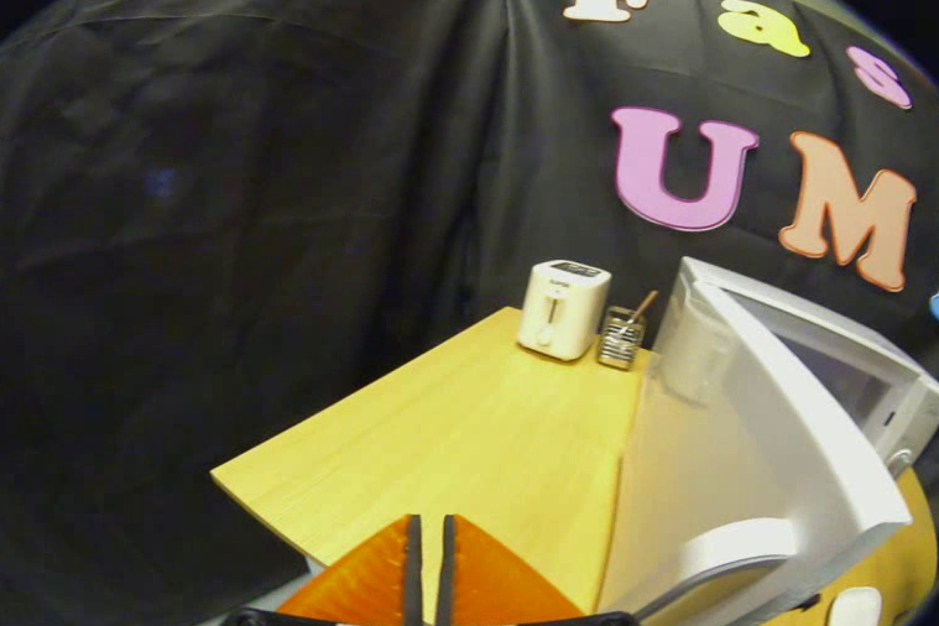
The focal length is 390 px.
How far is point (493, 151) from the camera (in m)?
0.777
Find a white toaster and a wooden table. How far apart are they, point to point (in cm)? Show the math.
White toaster: at (562, 308), depth ≈ 60.4 cm
Wooden table: at (453, 444), depth ≈ 41.1 cm
Offset in the image plane ≈ 26.4 cm
Depth offset = 60.4 - 41.1 = 19.3 cm
Total distance = √(offset in the image plane² + depth offset²) = √(26.4² + 19.3²) = 32.7 cm
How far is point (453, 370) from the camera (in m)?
0.568
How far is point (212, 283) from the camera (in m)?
0.442
